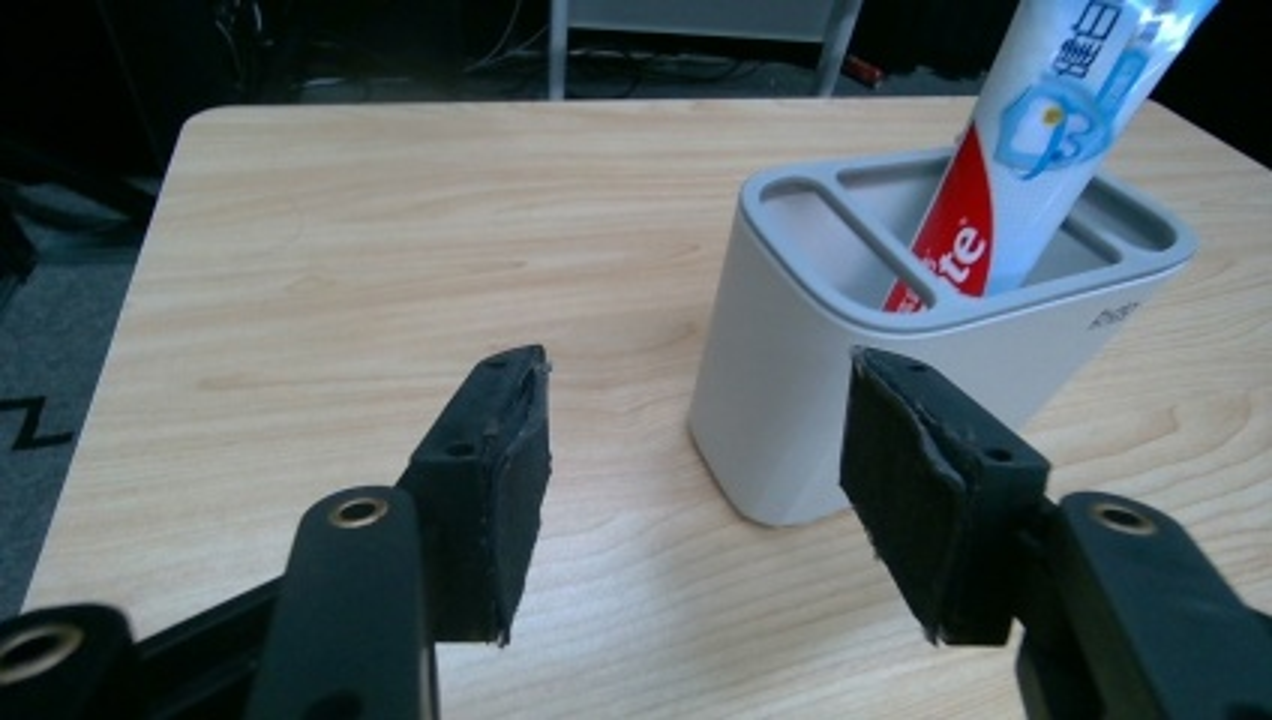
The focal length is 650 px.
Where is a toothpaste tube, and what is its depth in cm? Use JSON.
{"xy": [1087, 52], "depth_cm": 19.2}
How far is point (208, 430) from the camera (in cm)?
25.1
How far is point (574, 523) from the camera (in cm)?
24.3
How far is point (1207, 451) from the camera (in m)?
0.308
